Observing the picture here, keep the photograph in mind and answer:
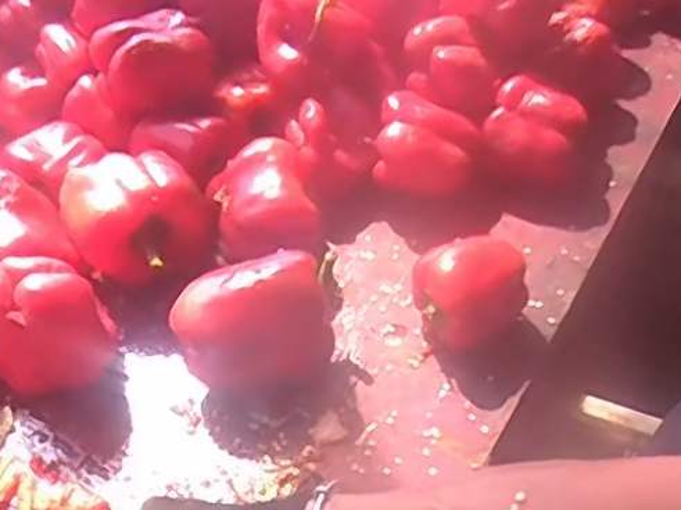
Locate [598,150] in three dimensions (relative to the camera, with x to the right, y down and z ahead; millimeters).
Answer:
(231, -94, 707)

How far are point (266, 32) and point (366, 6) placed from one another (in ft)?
0.350

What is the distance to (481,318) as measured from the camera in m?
0.519

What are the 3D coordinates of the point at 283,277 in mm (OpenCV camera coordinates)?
(-37, 15, 506)

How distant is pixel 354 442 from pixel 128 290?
0.690ft

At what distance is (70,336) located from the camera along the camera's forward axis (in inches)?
20.35

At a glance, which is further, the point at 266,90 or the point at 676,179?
the point at 676,179

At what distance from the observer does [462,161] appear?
0.635 m

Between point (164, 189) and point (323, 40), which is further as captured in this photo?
point (323, 40)

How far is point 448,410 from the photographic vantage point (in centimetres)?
52.5

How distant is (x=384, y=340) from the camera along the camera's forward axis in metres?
0.571

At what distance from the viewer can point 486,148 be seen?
0.638m

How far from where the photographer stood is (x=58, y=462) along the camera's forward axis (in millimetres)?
505

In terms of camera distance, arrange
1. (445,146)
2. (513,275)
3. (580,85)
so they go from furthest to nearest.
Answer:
1. (580,85)
2. (445,146)
3. (513,275)

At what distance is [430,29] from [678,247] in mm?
369

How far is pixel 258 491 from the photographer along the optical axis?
1.615 ft

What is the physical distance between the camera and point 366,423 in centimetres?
52.3

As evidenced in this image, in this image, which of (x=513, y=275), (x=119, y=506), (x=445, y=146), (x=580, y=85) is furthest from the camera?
(x=580, y=85)

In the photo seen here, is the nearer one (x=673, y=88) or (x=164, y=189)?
(x=164, y=189)

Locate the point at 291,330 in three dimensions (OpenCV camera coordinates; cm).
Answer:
(-3.2, 4.9, 51.5)

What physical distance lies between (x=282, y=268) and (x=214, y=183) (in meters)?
0.141

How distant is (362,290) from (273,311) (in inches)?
4.62

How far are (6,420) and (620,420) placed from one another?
0.430m
